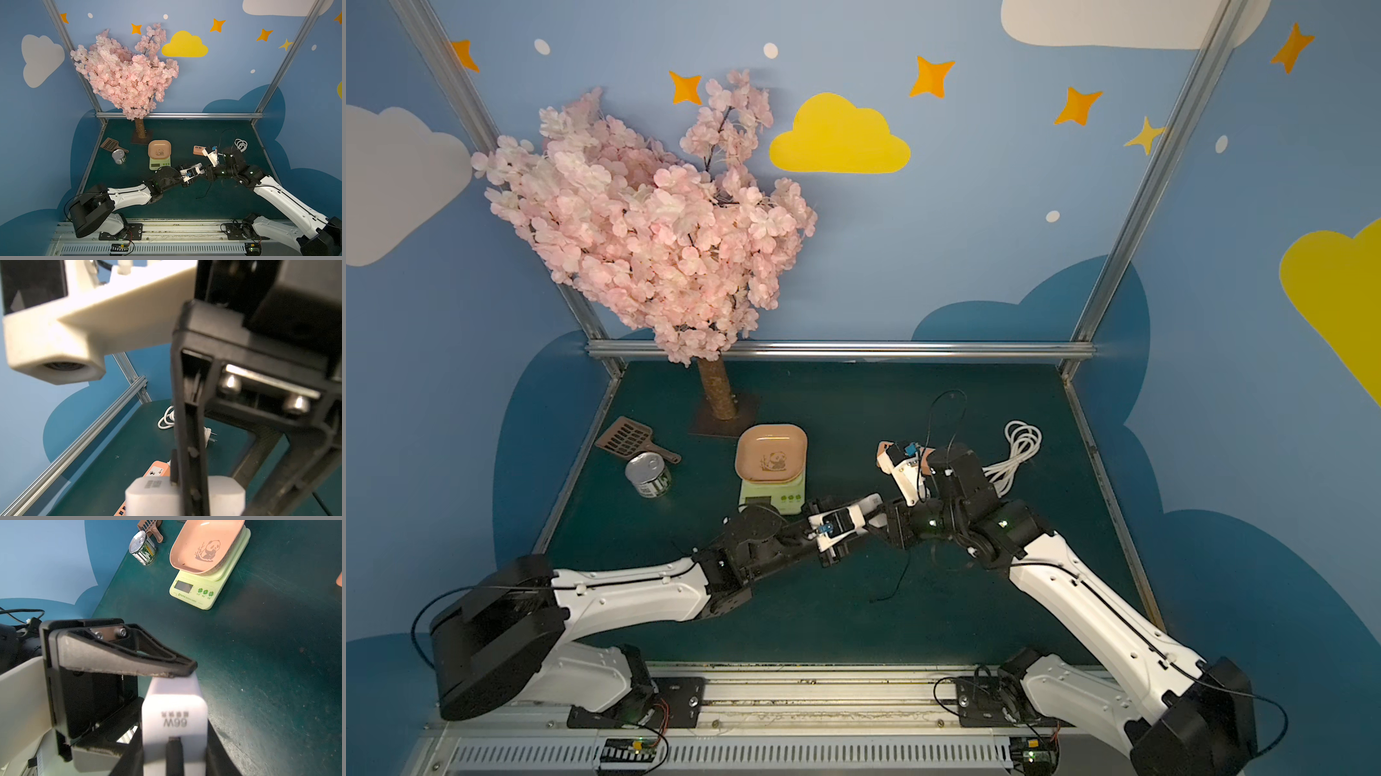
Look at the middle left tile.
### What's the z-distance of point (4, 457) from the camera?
Around 45.1cm.

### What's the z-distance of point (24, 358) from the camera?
Around 7.1cm.

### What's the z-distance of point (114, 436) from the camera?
Around 65.4cm.

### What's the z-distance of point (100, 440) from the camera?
Around 61.5cm.

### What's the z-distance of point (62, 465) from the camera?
Around 49.8cm.

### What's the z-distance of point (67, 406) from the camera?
Around 57.7cm.

